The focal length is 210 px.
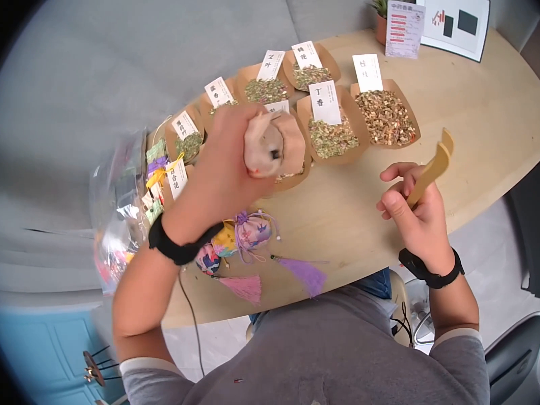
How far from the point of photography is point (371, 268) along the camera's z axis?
328 millimetres

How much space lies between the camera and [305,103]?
402 mm

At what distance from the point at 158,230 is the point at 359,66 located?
46.6cm

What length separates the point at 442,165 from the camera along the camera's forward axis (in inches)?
4.61

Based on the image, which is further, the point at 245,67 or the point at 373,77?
the point at 245,67

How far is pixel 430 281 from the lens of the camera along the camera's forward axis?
20.8cm

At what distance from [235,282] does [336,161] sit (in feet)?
1.02

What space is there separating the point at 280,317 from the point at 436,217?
319 mm

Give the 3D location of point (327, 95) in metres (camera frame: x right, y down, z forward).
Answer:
(0.116, -0.226, 0.380)

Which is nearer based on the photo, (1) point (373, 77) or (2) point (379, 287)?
(1) point (373, 77)

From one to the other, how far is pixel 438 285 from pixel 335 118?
355mm

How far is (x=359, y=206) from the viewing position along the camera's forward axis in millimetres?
349

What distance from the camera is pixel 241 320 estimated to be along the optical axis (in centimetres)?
108.4

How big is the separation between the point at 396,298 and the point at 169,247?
584mm

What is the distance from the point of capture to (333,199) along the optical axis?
36.7 centimetres

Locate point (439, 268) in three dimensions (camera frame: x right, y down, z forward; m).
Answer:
(0.216, 0.084, 0.190)

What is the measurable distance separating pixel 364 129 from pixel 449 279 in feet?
0.99

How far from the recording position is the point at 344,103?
37.3cm

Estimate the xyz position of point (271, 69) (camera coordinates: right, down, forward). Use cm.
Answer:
(-0.4, -34.5, 45.8)

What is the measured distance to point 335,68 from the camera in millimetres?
411
